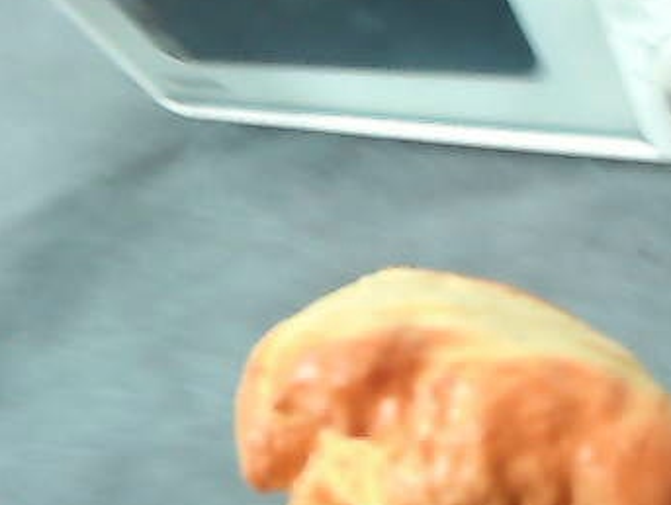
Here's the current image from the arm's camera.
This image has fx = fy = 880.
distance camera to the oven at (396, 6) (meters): 0.362
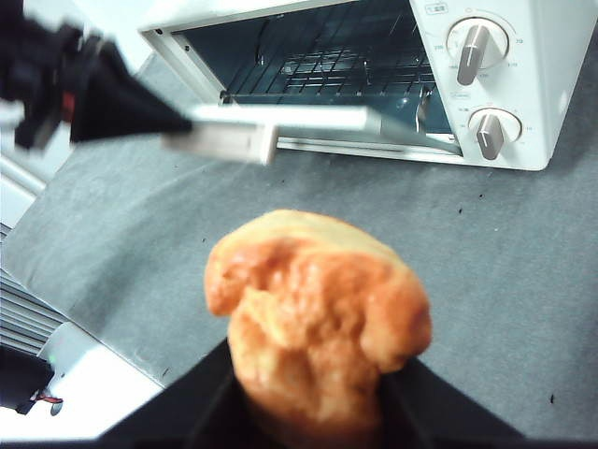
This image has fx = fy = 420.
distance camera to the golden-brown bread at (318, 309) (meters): 0.078
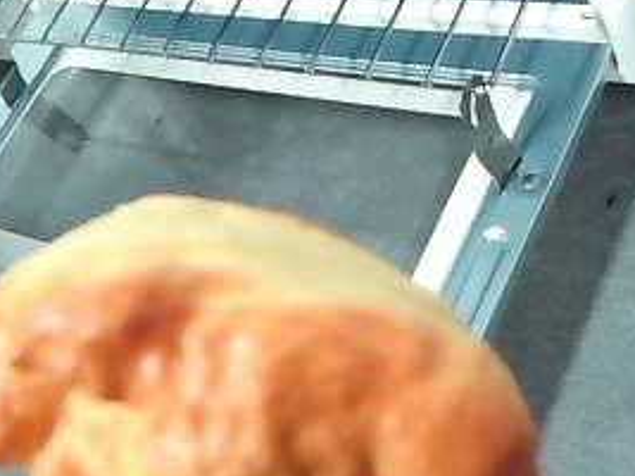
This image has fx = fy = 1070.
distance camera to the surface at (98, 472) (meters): 0.081
